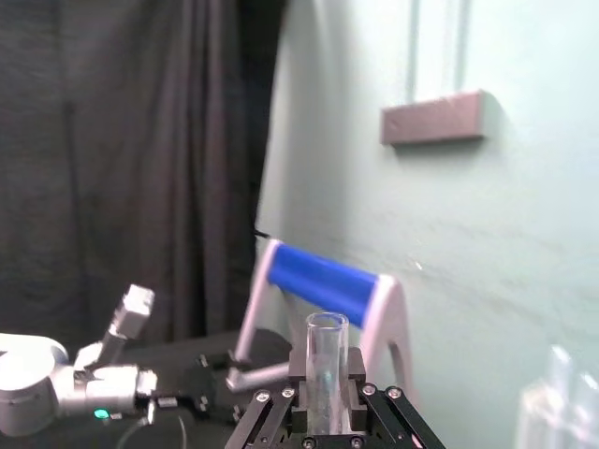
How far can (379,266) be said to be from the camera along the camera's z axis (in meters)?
0.99

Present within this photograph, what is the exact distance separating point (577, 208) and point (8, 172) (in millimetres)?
1393

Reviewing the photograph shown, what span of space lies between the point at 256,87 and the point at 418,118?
2.078ft

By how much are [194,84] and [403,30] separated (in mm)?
591

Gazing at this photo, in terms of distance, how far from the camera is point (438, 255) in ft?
2.72

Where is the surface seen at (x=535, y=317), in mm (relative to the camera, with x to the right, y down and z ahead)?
(419, 157, 658)

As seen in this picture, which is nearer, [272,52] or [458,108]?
[458,108]

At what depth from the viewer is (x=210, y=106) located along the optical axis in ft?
3.32

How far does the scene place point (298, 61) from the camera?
50.79 inches

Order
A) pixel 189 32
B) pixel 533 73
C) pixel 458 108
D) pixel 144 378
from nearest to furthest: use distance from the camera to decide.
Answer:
pixel 144 378 → pixel 533 73 → pixel 458 108 → pixel 189 32

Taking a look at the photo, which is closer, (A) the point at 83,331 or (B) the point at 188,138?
(B) the point at 188,138

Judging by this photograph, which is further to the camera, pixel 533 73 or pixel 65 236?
pixel 65 236

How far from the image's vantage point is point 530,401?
1.178 ft

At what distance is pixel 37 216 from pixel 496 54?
1.28 m

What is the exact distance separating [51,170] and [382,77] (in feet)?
3.28

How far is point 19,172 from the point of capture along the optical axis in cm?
107.3

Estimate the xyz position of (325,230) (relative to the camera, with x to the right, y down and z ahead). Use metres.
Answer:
(0.071, 0.000, 1.189)

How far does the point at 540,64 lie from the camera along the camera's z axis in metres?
0.64

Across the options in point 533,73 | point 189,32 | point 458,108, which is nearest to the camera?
point 533,73

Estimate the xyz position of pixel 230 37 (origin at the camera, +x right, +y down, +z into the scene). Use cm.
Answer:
(-20.1, -53.5, 101.5)

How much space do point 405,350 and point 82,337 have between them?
1.15m

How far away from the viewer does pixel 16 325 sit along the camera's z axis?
1137mm

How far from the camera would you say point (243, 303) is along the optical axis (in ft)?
3.52
